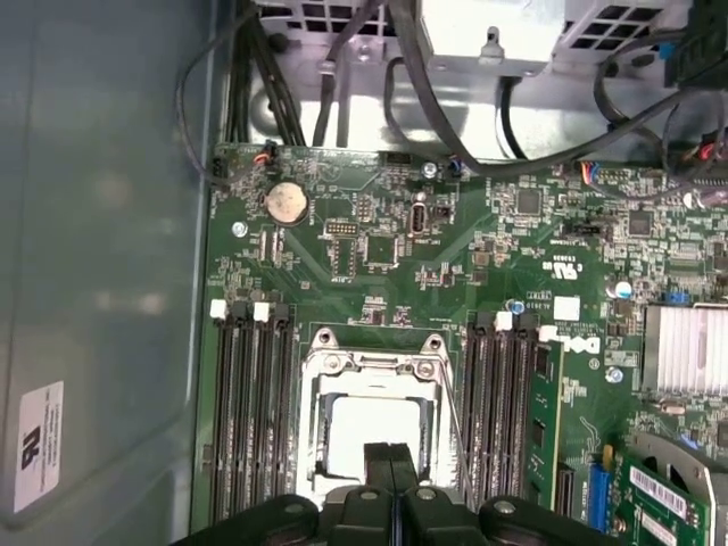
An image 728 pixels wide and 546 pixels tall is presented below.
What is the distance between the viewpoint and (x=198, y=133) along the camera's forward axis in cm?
21.7

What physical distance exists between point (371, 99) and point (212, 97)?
0.083m

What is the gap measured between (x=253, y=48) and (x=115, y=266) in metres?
0.149

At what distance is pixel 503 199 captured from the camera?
23.0 centimetres

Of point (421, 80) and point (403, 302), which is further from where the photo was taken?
point (403, 302)

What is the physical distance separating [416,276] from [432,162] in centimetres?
5.9

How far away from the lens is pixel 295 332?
0.750ft

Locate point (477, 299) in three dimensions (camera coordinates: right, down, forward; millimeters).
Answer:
(59, 11, 229)

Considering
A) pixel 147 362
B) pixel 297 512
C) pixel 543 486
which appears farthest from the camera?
pixel 543 486

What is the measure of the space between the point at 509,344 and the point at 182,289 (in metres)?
0.159

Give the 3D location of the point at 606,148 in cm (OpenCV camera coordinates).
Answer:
(13.2, -6.9, 24.0)

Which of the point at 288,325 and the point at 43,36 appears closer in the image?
the point at 43,36

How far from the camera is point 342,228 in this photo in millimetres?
229

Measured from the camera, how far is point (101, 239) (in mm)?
143

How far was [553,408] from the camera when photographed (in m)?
0.200

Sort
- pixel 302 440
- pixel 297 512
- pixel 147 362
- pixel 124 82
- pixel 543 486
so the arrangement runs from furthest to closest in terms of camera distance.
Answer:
pixel 302 440 > pixel 543 486 > pixel 147 362 > pixel 124 82 > pixel 297 512

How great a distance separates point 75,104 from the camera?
0.414ft

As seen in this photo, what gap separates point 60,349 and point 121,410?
4.4cm

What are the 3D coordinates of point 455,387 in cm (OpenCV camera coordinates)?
(4.7, 5.5, 22.6)

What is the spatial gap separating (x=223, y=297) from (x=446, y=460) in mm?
139

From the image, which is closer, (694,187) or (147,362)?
(147,362)

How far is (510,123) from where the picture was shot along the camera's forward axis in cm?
23.4

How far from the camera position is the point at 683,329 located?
220 millimetres
